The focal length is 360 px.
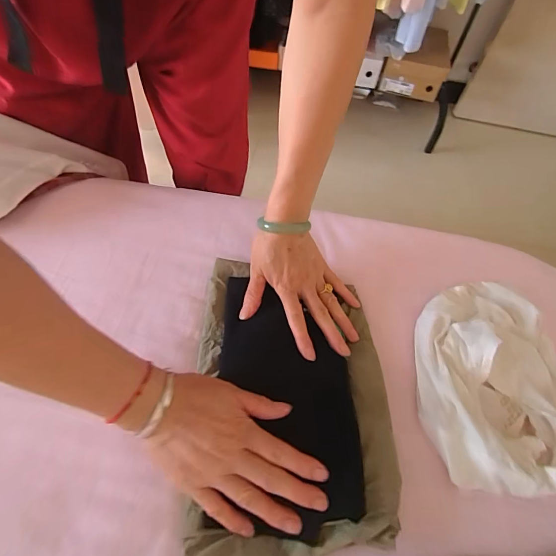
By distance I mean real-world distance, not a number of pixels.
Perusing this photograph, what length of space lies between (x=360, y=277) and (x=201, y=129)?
1.006 ft

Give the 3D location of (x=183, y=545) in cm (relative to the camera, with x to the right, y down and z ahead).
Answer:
(-8.0, 22.4, 32.6)

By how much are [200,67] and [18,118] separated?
280 millimetres

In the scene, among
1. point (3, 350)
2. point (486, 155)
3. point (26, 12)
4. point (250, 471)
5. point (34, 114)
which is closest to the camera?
point (3, 350)

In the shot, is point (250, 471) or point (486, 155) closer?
point (250, 471)

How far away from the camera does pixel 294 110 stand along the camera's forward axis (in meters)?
0.350

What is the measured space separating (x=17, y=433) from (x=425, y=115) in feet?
4.828

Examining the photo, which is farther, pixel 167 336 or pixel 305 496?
pixel 167 336

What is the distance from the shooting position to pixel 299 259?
1.392 feet

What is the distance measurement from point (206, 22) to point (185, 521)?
1.747 ft

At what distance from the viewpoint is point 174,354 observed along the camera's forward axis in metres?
0.414

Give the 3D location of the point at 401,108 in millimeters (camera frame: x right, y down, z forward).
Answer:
(508, -704, 1400)

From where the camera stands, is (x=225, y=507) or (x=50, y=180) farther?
(x=50, y=180)

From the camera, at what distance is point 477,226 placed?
2006mm

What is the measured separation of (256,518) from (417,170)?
212.3 cm

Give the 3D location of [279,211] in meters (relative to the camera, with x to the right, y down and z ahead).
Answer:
(0.002, -0.078, 0.403)

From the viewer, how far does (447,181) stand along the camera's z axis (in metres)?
2.042

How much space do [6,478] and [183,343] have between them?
0.188 m

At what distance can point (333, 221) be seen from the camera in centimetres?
52.6

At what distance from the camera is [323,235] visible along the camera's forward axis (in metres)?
0.513

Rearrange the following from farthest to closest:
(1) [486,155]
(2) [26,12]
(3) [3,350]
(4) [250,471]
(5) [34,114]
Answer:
1. (1) [486,155]
2. (5) [34,114]
3. (2) [26,12]
4. (4) [250,471]
5. (3) [3,350]

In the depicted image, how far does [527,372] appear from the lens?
1.363ft

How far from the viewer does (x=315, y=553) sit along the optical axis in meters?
0.325
